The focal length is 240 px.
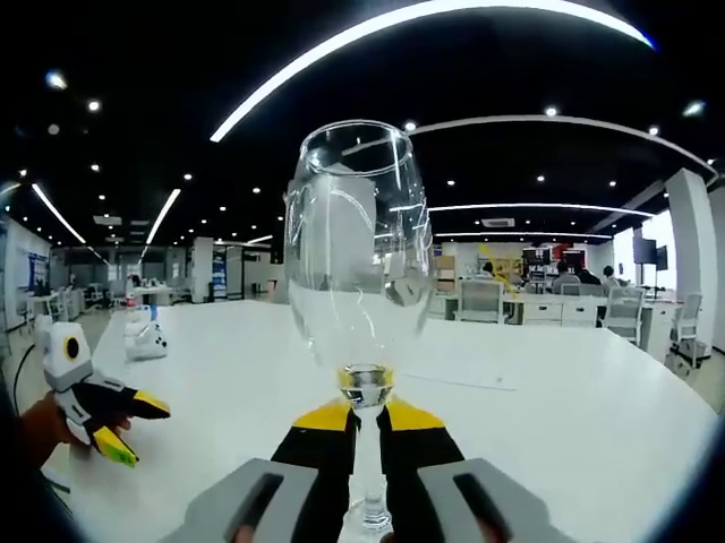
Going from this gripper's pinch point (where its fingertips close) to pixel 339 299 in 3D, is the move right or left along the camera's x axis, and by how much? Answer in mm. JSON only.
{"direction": "left", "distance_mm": 19}

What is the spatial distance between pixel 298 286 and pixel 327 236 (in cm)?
1.9

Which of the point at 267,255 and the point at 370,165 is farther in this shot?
the point at 267,255

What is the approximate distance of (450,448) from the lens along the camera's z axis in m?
0.062

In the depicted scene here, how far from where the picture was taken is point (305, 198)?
0.236ft

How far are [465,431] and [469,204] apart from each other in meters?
4.833

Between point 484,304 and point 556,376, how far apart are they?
170.5 centimetres

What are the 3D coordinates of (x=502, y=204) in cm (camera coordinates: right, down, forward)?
(271.4, -167.6, 399.8)

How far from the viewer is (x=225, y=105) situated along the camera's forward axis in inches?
65.72

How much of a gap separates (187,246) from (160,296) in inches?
58.54

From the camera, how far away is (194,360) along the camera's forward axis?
0.435 meters

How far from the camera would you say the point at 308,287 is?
73 mm

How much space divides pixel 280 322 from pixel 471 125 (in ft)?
9.950

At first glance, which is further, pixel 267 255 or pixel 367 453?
pixel 267 255

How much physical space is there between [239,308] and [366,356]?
1.432 meters

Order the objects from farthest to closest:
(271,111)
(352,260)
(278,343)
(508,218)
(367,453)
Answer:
(508,218) → (271,111) → (278,343) → (367,453) → (352,260)

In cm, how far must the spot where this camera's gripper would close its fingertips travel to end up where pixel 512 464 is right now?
19.3

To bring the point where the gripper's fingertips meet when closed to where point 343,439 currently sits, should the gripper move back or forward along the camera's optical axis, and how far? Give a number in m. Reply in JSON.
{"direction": "back", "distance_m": 0.057}

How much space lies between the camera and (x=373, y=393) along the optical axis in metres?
0.082

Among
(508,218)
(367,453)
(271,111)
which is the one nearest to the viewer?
(367,453)

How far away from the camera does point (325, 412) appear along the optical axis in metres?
0.089

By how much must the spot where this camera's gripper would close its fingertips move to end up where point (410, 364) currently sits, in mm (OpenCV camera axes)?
(85, 109, 364)

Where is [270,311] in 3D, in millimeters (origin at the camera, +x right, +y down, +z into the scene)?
(-501, 122, 1190)

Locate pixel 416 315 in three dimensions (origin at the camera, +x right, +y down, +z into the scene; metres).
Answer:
(0.016, 0.009, 0.075)

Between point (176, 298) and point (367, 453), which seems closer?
point (367, 453)

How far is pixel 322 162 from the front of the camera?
0.232 ft

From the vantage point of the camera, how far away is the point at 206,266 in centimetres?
493.4
